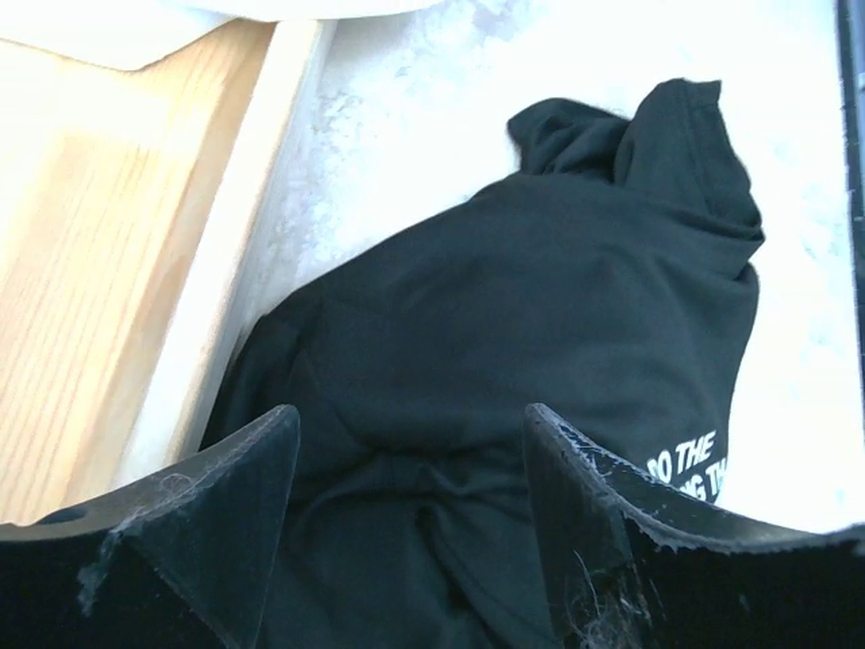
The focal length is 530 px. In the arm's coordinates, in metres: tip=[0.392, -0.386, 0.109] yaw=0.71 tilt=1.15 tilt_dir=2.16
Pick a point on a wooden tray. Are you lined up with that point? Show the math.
Wooden tray: at (133, 172)
Spot straight below the gripper: (393, 428)
Gap right in the image: about -0.108 m
Gap up in the image: about 0.112 m
Image right, in the arm's axes = (cos(yaw), sin(yaw)) = (cos(0.71), sin(0.71)) = (0.758, 0.652)
Image up, in the arm's axes = (-sin(yaw), cos(yaw)) = (-0.652, 0.758)
Move = gap right * image right + gap up * image up = -0.108 * (0.758, 0.652) + 0.112 * (-0.652, 0.758) = (-0.155, 0.014) m
Target = tip + move = (0.392, -0.386) + (-0.155, 0.014) = (0.237, -0.372) m
Length of the move = sqrt((-0.155)^2 + 0.014^2) = 0.156 m
Lined up (within 0.02 m)? 0.156 >= 0.02, so no
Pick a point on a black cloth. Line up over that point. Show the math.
Black cloth: at (587, 290)
Spot straight below the gripper: (393, 428)
Gap right in the image: about 0.079 m
Gap up in the image: about 0.058 m
Image right, in the arm's axes = (cos(yaw), sin(yaw)) = (cos(0.71), sin(0.71)) = (0.758, 0.652)
Image up, in the arm's axes = (-sin(yaw), cos(yaw)) = (-0.652, 0.758)
Move = gap right * image right + gap up * image up = 0.079 * (0.758, 0.652) + 0.058 * (-0.652, 0.758) = (0.022, 0.095) m
Target = tip + move = (0.392, -0.386) + (0.022, 0.095) = (0.414, -0.291) m
Length of the move = sqrt(0.022^2 + 0.095^2) = 0.098 m
Lined up to begin with (within 0.02 m)? 0.098 >= 0.02, so no
